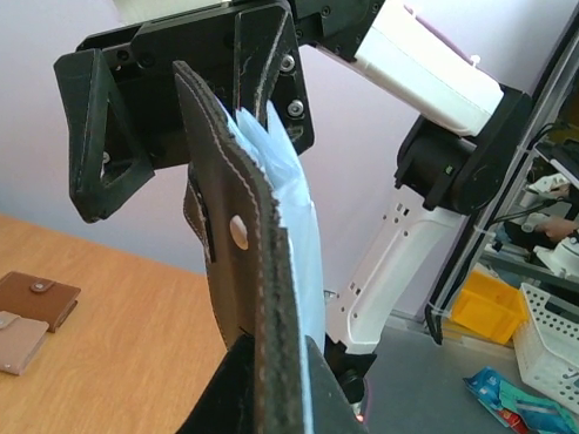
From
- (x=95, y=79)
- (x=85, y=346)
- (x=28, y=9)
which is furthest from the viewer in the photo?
(x=28, y=9)

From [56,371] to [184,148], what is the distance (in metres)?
0.46

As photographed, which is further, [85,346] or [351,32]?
[85,346]

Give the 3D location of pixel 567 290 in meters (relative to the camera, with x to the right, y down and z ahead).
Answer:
(0.775, 0.204, 1.314)

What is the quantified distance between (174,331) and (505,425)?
1.736 feet

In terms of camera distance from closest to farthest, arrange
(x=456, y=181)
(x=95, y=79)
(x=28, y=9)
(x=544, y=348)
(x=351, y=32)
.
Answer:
(x=95, y=79)
(x=351, y=32)
(x=456, y=181)
(x=28, y=9)
(x=544, y=348)

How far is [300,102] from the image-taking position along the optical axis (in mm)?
203

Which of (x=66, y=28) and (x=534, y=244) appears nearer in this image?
(x=66, y=28)

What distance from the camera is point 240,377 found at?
2.91 inches

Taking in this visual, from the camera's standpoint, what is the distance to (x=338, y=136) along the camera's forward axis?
0.78m

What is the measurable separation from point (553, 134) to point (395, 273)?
44.2 cm

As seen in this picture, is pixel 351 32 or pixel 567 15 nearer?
pixel 351 32

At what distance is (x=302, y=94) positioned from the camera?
0.20 m

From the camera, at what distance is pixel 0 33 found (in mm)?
703

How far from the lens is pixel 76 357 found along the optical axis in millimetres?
579

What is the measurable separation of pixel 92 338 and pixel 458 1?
71.8cm

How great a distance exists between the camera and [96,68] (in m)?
0.18

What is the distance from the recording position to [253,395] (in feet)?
0.22

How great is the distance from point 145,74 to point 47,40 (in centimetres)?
64.1

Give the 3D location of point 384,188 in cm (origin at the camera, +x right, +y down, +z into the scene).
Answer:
(16.8, -5.1, 82.1)

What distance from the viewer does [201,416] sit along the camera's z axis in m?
0.06

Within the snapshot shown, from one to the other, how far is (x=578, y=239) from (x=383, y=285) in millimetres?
1087

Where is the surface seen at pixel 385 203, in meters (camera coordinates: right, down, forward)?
(0.172, -0.025, 0.833)
